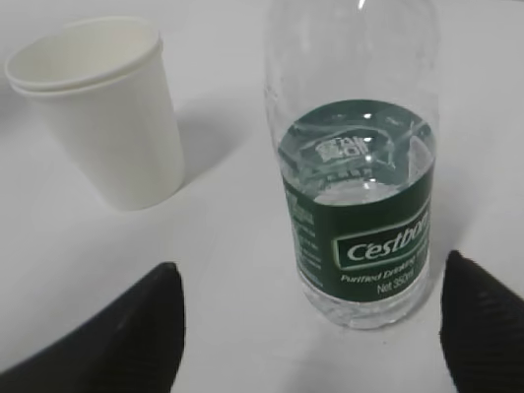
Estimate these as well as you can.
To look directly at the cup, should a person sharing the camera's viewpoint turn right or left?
Left
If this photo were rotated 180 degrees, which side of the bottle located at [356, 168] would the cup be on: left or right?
Right
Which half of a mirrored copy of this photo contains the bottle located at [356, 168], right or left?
Left
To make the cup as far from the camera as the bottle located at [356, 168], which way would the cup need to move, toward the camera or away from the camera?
Toward the camera
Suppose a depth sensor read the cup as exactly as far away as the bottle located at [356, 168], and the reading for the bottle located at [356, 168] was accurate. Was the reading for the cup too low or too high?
Too low
